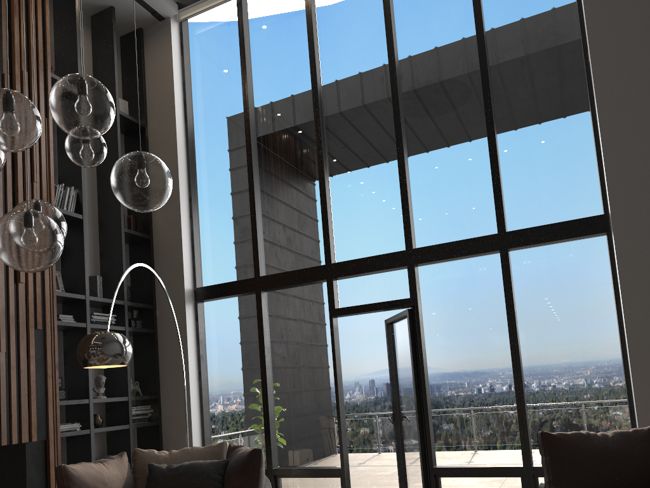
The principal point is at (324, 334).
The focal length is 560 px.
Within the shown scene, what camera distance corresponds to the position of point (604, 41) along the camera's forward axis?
4.53 m

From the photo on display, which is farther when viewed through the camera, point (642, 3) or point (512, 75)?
point (512, 75)

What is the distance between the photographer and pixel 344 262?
559 cm

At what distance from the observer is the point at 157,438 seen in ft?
20.5

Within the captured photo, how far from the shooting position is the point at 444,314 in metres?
5.24

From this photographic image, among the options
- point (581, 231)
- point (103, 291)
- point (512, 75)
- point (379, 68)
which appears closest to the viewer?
point (581, 231)

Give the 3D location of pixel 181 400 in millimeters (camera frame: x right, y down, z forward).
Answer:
(-1597, 733, 6173)

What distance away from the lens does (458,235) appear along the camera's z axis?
5.22 m

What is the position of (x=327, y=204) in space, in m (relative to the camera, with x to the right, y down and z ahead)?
(0.03, -1.34, 5.74)

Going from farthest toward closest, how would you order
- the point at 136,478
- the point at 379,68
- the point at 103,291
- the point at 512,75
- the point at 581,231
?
the point at 103,291 → the point at 379,68 → the point at 512,75 → the point at 581,231 → the point at 136,478

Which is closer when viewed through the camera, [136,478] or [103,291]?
[136,478]

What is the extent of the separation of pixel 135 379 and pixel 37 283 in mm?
1874

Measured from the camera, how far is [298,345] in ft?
19.3

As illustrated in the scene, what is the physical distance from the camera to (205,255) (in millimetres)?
6476

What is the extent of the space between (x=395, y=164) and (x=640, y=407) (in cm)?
310

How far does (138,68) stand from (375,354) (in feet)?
59.6

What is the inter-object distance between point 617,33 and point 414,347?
3.08 m

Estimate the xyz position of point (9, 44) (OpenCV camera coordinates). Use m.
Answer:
(-2.76, -2.54, 4.87)

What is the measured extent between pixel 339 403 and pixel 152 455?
1.89 meters

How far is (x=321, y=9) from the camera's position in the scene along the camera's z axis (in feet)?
19.7

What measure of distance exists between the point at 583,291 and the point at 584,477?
1.98m

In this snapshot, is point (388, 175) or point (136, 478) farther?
point (388, 175)

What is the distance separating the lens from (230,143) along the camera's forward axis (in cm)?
641
